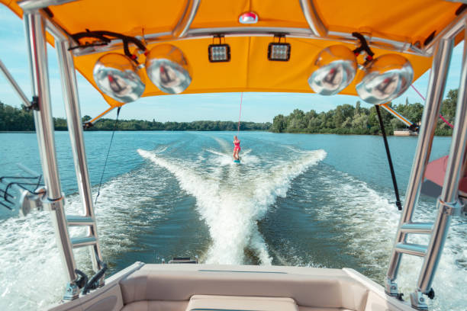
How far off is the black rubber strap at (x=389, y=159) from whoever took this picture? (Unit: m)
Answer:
In this image, the depth of the black rubber strap at (x=389, y=159) is roughly 1.89 meters.
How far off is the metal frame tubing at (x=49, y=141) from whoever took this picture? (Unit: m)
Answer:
In this image, the depth of the metal frame tubing at (x=49, y=141) is roughly 1.26 meters.
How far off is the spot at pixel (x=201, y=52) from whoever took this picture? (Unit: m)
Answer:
In this image, the depth of the spot at pixel (x=201, y=52) is roughly 1.77 meters.
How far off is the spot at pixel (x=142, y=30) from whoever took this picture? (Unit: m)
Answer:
In this image, the depth of the spot at pixel (x=142, y=30) is roughly 1.44 meters.
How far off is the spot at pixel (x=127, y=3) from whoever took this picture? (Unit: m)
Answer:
In this image, the depth of the spot at pixel (x=127, y=3) is roughly 1.30 meters.
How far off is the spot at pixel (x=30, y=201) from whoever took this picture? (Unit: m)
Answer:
In this image, the depth of the spot at pixel (x=30, y=201) is roughly 1.24 meters.
